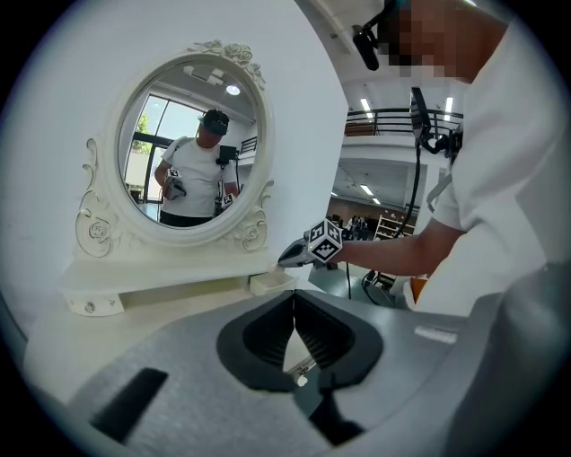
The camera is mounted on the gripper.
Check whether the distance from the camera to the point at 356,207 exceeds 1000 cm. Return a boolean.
False
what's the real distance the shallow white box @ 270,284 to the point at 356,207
Around 580 cm
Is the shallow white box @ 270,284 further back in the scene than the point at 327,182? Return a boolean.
False
